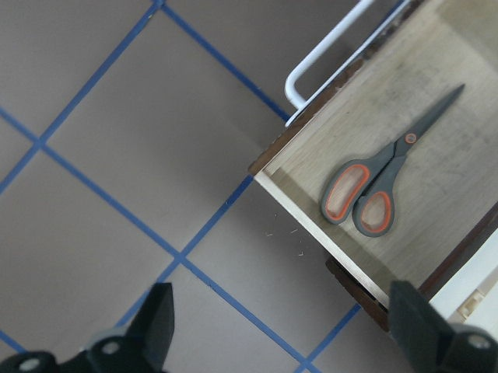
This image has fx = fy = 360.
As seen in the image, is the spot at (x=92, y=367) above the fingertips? no
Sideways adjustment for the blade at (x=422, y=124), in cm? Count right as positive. 16.1
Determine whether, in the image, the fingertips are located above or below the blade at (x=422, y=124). below
